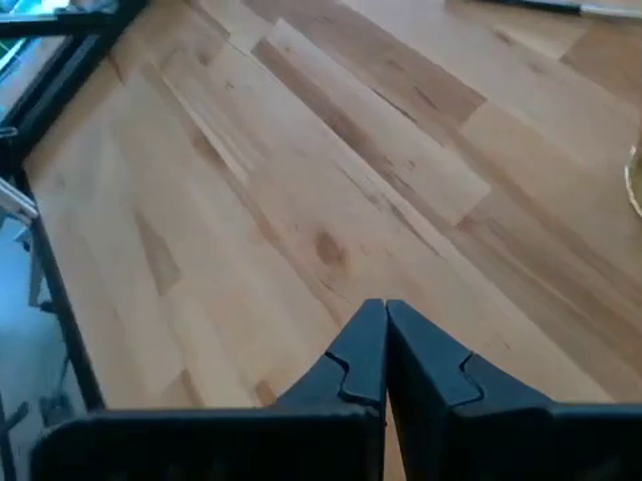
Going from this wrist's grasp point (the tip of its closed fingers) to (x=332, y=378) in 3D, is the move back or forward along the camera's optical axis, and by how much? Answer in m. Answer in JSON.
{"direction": "back", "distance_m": 0.043}

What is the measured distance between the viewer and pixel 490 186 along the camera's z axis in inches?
10.61

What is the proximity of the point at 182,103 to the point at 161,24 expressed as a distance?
0.448 feet

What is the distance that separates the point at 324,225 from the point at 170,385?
0.18 metres

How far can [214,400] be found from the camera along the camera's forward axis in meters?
0.34

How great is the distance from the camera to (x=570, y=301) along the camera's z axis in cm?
22.9

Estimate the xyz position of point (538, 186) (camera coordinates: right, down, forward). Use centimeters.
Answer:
(13.2, -3.3, 25.4)

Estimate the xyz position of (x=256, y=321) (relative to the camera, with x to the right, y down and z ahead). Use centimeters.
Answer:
(-4.9, 6.2, 33.6)

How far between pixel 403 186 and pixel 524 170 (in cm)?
8.0

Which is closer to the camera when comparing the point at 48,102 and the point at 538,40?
the point at 538,40

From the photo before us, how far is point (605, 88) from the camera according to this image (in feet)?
0.81

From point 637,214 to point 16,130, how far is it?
27.28 inches

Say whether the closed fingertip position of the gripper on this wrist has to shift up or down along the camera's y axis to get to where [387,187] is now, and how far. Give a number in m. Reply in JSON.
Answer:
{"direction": "up", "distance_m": 0.057}

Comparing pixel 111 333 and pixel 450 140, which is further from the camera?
pixel 111 333

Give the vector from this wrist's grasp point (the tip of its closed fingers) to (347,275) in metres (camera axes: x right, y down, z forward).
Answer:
(0.001, 0.006, 0.198)

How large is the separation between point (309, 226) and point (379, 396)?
276 mm

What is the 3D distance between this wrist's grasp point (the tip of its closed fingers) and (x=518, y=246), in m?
0.17

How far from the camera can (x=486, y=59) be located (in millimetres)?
295

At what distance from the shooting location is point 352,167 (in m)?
0.33

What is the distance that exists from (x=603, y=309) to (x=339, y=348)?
0.675ft

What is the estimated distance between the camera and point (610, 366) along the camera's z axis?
0.21 m

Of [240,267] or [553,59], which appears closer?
[553,59]

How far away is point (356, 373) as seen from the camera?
0.221ft

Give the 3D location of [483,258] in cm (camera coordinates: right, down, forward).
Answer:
(10.0, 1.1, 26.0)

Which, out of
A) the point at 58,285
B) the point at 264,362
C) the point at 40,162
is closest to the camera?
the point at 264,362

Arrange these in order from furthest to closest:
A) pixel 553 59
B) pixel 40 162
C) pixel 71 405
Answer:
pixel 40 162, pixel 71 405, pixel 553 59

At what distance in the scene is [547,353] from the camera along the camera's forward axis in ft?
0.75
